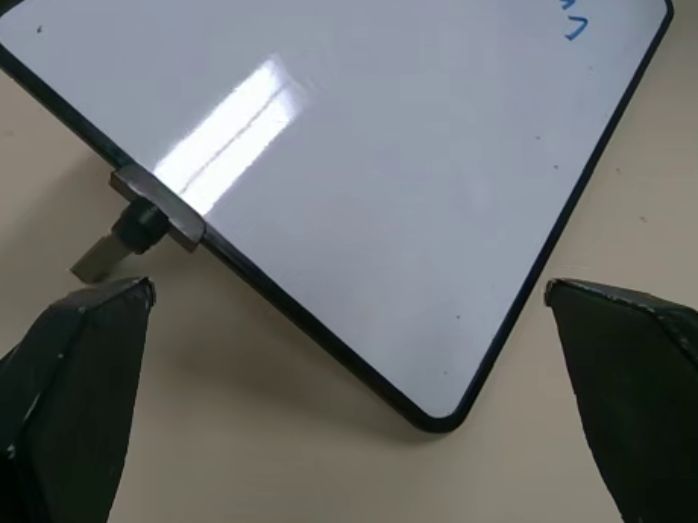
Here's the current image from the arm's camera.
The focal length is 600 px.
[request] Range to point (x=547, y=197)? Round it. Say it as you would aloud.
[reply] twenty-five centimetres
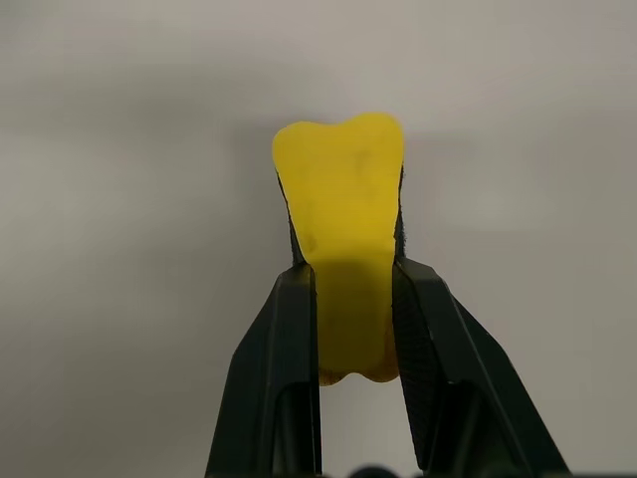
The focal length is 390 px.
[request] Range to point (x=376, y=251)? Round it. Say it as you would aloud.
[reply] nine centimetres
